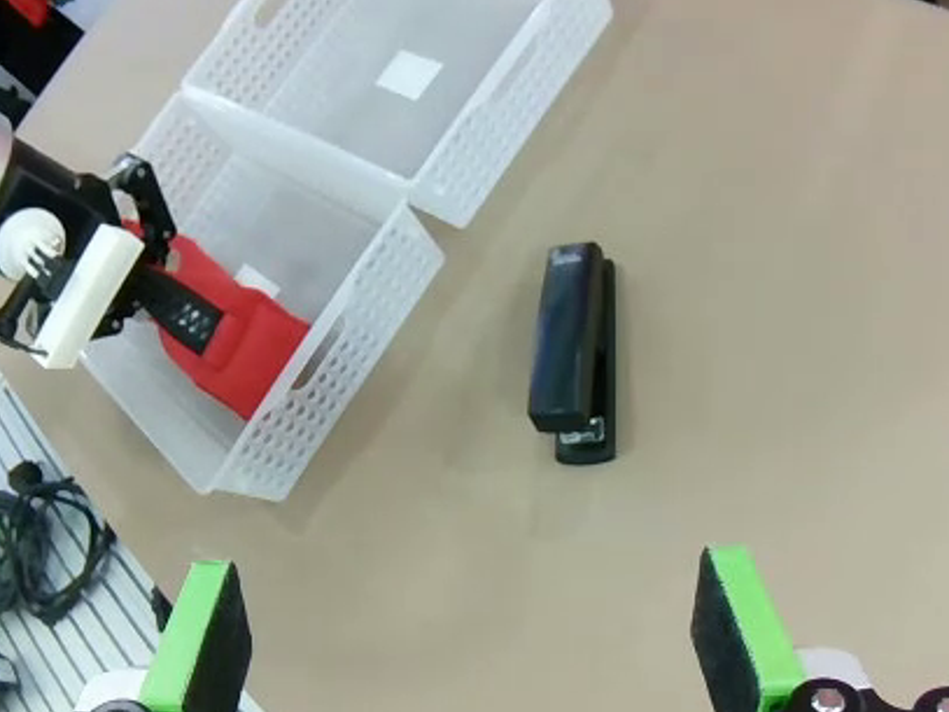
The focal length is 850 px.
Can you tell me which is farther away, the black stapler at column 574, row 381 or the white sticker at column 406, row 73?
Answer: The white sticker
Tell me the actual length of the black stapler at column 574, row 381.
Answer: 11.8 cm
